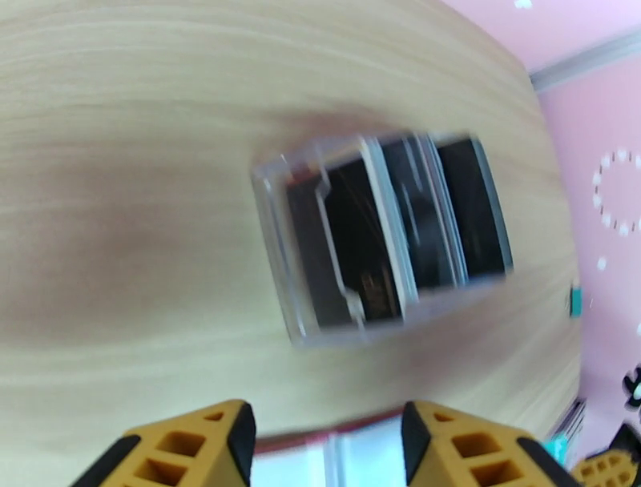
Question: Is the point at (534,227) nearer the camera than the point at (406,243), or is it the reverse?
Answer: The point at (406,243)

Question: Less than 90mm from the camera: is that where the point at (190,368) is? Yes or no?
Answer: No

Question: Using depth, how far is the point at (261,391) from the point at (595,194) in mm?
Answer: 707mm

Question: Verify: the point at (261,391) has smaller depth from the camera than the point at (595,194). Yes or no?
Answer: Yes

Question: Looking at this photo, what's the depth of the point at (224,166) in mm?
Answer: 183mm

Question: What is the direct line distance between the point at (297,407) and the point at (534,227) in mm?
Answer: 375mm

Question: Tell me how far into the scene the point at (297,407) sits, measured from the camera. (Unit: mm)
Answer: 185mm

